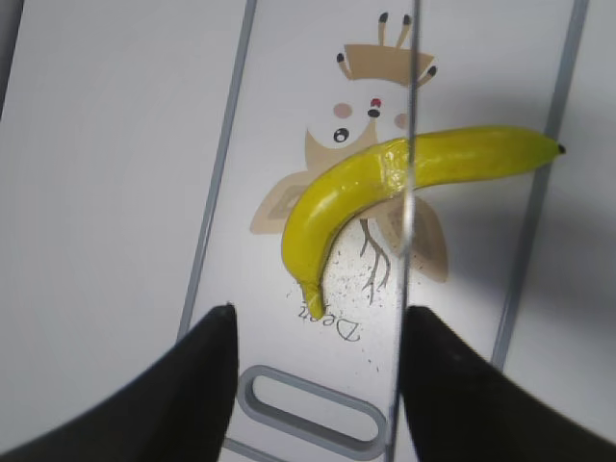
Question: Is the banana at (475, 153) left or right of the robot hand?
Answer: The banana at (475, 153) is positioned to the gripper's right.

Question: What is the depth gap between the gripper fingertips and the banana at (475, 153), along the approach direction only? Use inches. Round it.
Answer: Projected onto the approach axis, the distance from the fingertips to the banana at (475, 153) comes to 6 in.

